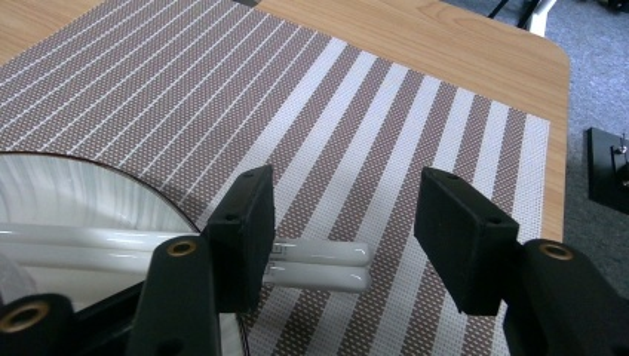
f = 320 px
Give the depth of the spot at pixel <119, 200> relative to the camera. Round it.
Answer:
12 centimeters.
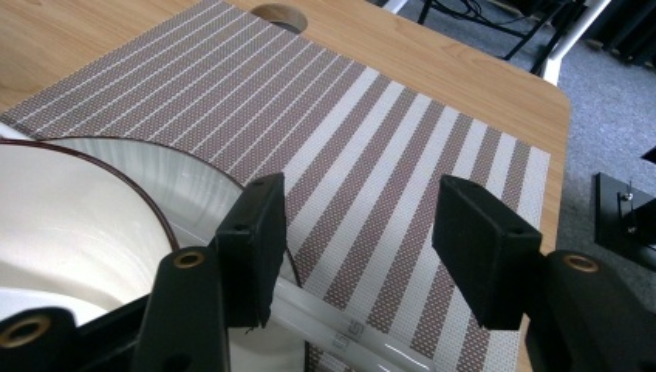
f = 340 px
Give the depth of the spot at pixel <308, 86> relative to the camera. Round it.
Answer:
24 centimeters.
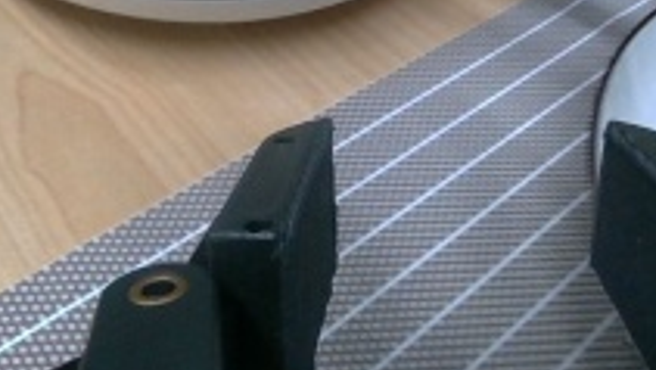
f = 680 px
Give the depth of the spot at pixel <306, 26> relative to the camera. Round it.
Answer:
21 centimeters.
